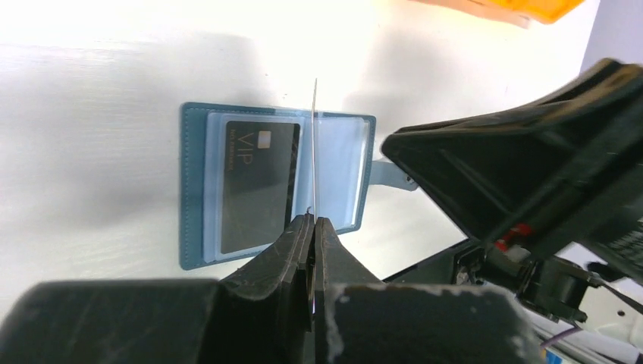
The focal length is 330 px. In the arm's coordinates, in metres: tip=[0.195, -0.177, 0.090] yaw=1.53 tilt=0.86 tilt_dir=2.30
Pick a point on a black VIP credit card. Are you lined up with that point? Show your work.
Black VIP credit card: at (261, 143)
Spot straight below the gripper: (239, 180)
Offset right in the image ≈ 0.018 m
Offset up in the image ≈ 0.021 m
Image right, in the arm's axes = (cos(yaw), sin(yaw)) = (cos(1.53), sin(1.53)) = (0.041, 0.999)
Image up, in the arm's axes = (-sin(yaw), cos(yaw)) = (-0.999, 0.041)
Move = offset right × image right + offset up × image up = 0.018 × (0.041, 0.999) + 0.021 × (-0.999, 0.041) = (-0.020, 0.019) m
Goal = tip + move = (0.195, -0.177) + (-0.020, 0.019) = (0.175, -0.158) m
Length of the move = √((-0.020)² + 0.019²) = 0.028 m
Lined up (within 0.02 m)? 0.028 ≥ 0.02, so no
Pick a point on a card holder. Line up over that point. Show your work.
Card holder: at (251, 171)
Spot straight below the gripper: (239, 180)
Offset right in the image ≈ 0.009 m
Offset up in the image ≈ 0.004 m
Image right, in the arm's axes = (cos(yaw), sin(yaw)) = (cos(1.53), sin(1.53)) = (0.041, 0.999)
Image up, in the arm's axes = (-sin(yaw), cos(yaw)) = (-0.999, 0.041)
Move = offset right × image right + offset up × image up = 0.009 × (0.041, 0.999) + 0.004 × (-0.999, 0.041) = (-0.004, 0.009) m
Goal = tip + move = (0.195, -0.177) + (-0.004, 0.009) = (0.191, -0.168) m
Length of the move = √((-0.004)² + 0.009²) = 0.010 m
Lined up before moving (within 0.02 m)? 0.010 < 0.02, so yes
